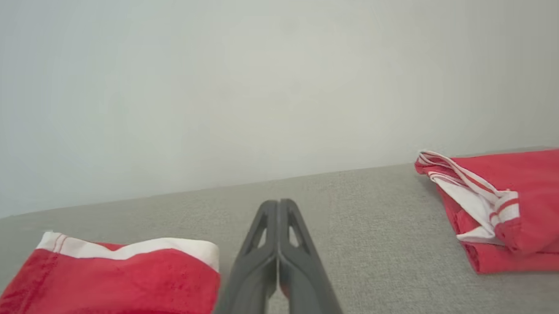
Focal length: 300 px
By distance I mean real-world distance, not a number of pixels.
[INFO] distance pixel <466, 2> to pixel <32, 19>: 74.1 cm
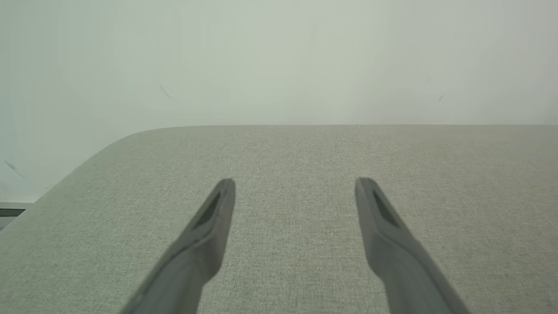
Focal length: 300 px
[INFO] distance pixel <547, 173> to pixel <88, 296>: 46.7 cm
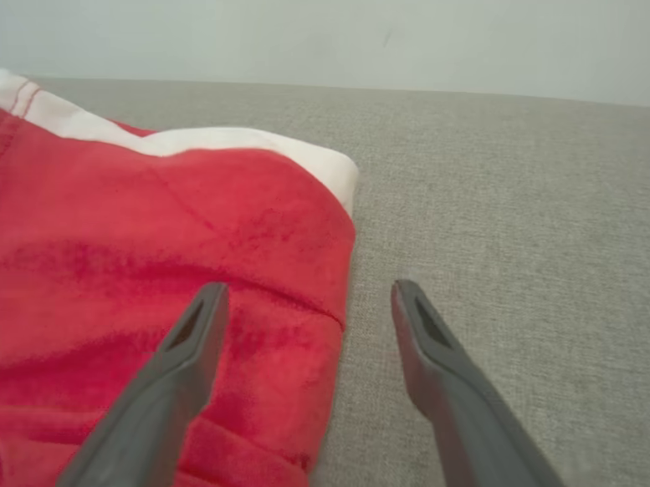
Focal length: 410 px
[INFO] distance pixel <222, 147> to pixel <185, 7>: 45.3 cm
